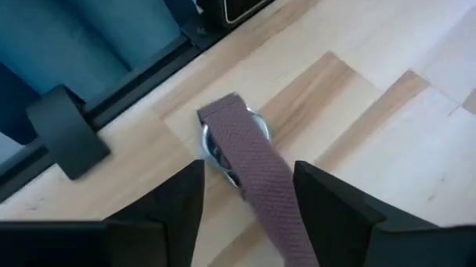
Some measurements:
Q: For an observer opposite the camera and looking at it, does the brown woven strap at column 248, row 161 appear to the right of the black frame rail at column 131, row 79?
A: no
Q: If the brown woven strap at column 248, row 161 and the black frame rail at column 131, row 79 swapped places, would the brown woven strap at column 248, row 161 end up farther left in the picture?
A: yes
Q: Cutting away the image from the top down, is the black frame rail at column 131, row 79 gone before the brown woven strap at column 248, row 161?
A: yes
